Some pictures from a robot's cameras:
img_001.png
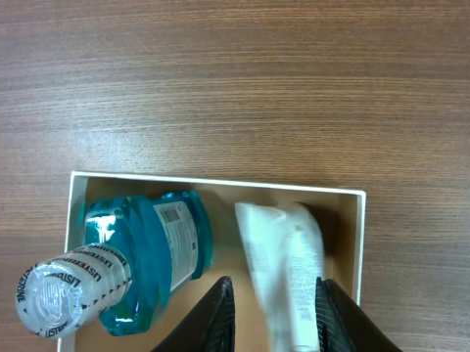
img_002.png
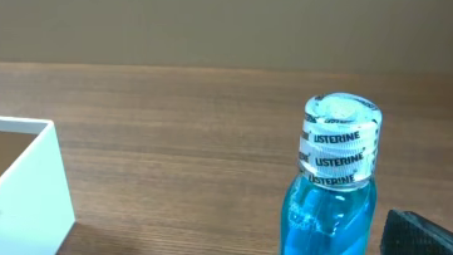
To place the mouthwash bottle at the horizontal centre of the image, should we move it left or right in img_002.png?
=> Left.
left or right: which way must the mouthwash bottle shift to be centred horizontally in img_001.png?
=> Right.
